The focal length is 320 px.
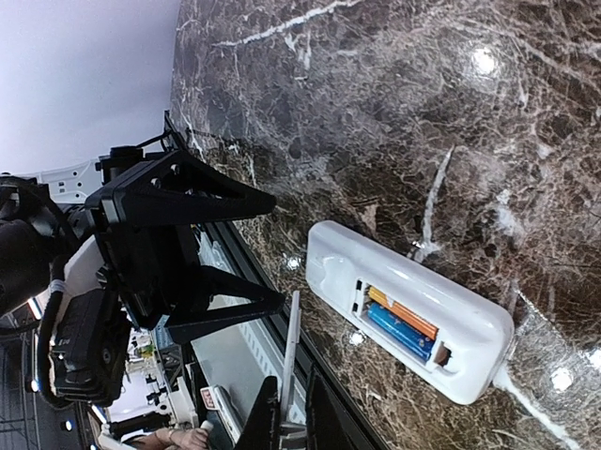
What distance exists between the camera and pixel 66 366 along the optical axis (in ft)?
0.326

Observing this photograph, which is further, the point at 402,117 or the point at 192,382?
the point at 192,382

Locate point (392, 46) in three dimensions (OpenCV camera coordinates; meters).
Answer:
(0.050, -0.090, 0.139)

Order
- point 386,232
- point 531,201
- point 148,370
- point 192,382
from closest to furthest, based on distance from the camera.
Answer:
point 531,201 < point 386,232 < point 192,382 < point 148,370

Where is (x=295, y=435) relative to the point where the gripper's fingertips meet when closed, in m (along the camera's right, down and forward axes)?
(0.001, 0.007, -0.016)

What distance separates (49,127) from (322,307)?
2.224 feet

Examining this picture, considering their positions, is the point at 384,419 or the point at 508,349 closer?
the point at 508,349

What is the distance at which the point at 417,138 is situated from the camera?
0.138 meters

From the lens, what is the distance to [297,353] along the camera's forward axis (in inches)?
10.69

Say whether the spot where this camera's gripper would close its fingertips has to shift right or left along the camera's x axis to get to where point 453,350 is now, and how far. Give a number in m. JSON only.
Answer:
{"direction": "right", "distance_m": 0.064}

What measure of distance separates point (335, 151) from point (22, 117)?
2.258 feet

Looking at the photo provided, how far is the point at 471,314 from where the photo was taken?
108mm

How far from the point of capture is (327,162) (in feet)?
0.655

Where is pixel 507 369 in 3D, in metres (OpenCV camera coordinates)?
(0.093, 0.062, 0.108)

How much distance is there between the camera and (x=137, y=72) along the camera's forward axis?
1.860ft

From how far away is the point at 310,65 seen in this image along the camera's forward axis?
0.198 m

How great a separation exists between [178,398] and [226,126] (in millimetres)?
893

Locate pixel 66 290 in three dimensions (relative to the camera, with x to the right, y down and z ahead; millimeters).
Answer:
(-113, 32, 132)

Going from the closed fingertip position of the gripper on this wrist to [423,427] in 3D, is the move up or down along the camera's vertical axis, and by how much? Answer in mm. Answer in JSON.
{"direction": "down", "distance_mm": 66}

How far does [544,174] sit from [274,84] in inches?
8.12

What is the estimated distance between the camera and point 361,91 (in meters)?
0.164

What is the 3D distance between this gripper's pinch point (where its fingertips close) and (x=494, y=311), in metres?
0.081

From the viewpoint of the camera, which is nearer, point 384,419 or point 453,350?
point 453,350

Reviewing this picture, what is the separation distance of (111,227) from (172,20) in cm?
58.0

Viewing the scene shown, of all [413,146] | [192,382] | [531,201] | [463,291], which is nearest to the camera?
[531,201]

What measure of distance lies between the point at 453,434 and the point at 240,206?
16.8 cm

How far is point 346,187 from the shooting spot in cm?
18.8
